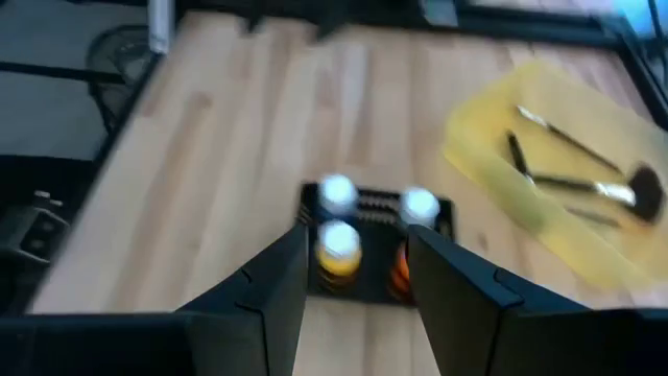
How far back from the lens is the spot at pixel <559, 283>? about 0.354 m
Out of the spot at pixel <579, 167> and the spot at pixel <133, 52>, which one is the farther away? the spot at pixel <133, 52>
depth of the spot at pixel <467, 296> about 0.075 m
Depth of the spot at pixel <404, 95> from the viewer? about 0.490 m
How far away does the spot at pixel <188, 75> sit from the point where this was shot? about 0.489 m
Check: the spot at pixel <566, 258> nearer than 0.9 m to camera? yes
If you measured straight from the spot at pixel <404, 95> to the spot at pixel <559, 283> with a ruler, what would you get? about 0.302 m
